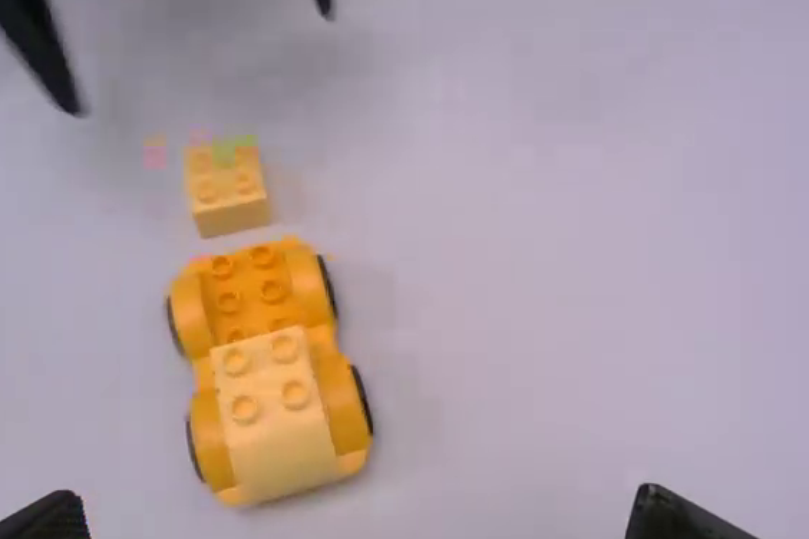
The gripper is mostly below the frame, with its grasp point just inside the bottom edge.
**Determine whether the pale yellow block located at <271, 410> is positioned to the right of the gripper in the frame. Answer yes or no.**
no

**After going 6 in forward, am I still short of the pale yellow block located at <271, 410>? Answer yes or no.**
no

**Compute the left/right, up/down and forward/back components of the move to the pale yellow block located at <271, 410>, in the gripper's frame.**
left by 1.0 in, down by 1.2 in, forward by 2.9 in

